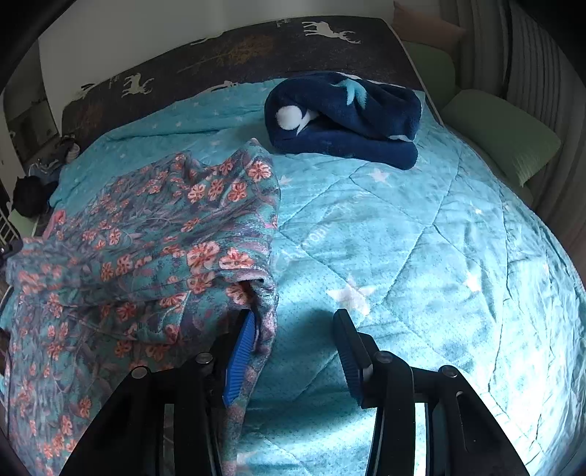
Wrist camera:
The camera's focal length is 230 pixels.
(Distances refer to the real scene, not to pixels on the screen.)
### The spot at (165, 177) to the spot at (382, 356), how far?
~31.5 cm

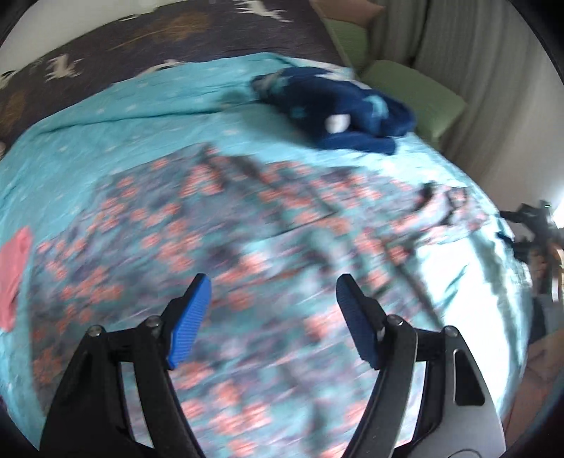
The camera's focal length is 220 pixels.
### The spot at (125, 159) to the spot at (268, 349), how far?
~35.0 cm

